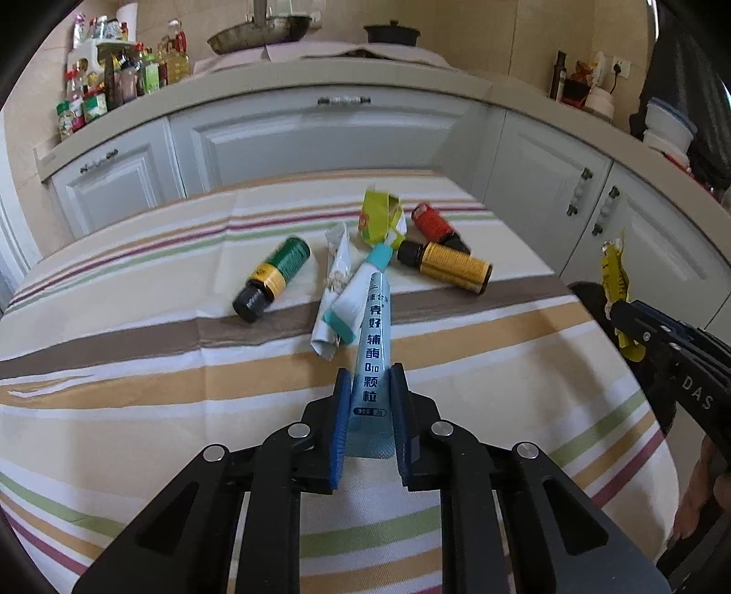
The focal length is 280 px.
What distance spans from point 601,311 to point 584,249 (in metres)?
0.198

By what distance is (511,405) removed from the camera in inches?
5.40

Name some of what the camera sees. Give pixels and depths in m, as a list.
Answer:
- blue sachet [375, 352]: 0.123 m

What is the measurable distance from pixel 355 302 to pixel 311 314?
32 millimetres

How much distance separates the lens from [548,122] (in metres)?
0.421

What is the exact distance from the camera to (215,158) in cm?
49.3

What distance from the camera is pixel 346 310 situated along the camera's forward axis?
15.8 cm

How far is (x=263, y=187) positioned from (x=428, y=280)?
0.245 m

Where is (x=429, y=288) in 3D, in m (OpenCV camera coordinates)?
(0.043, -0.013, 0.198)

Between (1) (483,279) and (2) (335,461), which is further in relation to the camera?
(1) (483,279)

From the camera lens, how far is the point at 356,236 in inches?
9.46

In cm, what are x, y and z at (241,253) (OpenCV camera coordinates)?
(-10.7, -4.5, 21.6)

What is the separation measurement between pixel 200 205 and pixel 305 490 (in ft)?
1.102

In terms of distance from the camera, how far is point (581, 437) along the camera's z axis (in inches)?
4.69

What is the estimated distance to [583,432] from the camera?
12.1 cm

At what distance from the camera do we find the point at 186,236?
235 mm

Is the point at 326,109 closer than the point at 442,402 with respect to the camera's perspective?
No

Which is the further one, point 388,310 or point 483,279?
point 483,279
